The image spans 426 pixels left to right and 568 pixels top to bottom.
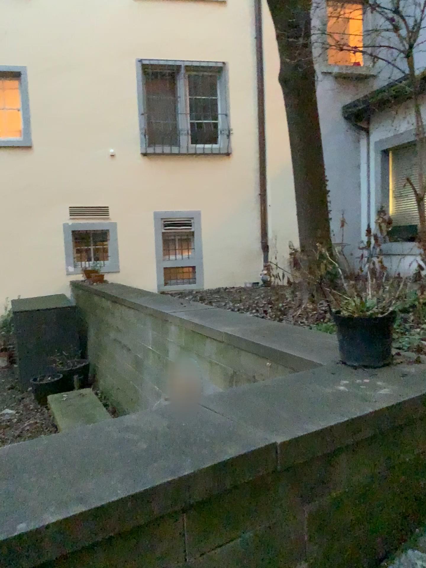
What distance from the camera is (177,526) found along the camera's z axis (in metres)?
1.14

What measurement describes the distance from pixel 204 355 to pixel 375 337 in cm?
145

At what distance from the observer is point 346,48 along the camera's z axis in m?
4.06

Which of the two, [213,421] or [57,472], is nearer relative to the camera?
[57,472]

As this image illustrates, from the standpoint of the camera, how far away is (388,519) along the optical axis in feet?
5.18

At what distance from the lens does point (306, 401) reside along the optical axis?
1.60 m

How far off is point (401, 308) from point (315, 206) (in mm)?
2922

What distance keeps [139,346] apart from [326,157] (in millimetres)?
2576

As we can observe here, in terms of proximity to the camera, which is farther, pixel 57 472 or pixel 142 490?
pixel 57 472

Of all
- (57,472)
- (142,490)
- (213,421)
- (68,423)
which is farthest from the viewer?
(68,423)

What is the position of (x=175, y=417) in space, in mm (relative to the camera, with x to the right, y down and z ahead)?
(-115, 437, 1476)

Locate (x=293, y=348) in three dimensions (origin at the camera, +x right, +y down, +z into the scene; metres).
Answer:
(0.42, 0.37, 2.46)

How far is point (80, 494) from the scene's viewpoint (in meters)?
1.04

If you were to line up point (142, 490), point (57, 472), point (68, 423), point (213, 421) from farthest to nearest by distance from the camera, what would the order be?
point (68, 423) → point (213, 421) → point (57, 472) → point (142, 490)

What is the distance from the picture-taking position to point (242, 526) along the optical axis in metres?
1.25

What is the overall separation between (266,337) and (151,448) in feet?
5.06

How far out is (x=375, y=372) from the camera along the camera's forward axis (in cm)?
190

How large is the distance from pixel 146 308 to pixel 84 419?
4.44 feet

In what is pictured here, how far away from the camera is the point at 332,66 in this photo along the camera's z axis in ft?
13.5

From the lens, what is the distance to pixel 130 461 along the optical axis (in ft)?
3.87

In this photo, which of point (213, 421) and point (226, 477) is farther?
point (213, 421)

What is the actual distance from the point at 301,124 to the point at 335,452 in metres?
3.86

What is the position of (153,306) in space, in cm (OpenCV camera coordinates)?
(-52, 25, 419)
